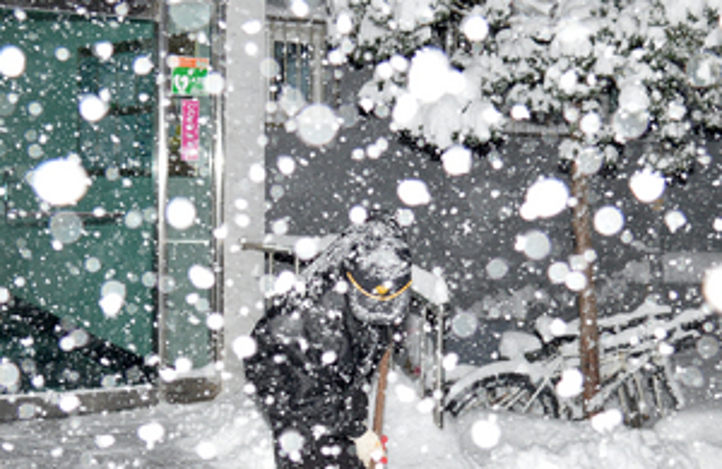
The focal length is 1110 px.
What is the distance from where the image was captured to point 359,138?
9.40m

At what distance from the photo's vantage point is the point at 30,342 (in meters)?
9.63

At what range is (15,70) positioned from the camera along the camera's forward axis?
36.7 feet

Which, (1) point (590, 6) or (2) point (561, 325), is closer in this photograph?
(1) point (590, 6)

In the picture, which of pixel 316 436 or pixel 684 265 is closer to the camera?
pixel 316 436

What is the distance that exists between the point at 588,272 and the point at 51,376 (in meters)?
4.06

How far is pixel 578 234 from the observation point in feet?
26.2

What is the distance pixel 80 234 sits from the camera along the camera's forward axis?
9.63 metres

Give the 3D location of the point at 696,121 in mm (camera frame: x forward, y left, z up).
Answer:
(7133, -2105, 697)

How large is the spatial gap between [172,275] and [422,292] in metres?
2.41

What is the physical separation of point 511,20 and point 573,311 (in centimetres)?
379

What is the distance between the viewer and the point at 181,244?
844cm

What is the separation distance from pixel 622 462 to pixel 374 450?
299cm

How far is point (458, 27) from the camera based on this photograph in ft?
24.6

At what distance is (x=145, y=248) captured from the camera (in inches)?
336

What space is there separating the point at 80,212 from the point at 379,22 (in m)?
3.19

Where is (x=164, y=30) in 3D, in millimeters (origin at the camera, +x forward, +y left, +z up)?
(8338, 1443, 1486)

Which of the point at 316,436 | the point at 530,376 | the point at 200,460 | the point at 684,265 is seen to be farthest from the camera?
the point at 684,265

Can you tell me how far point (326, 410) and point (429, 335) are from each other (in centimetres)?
263

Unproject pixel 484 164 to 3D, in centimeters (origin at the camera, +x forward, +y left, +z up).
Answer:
(1011, -111, 61)

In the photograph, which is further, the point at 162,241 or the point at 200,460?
the point at 162,241

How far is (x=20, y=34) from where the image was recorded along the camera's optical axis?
11.2 m

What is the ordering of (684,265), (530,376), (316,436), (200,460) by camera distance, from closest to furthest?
(316,436) < (200,460) < (530,376) < (684,265)
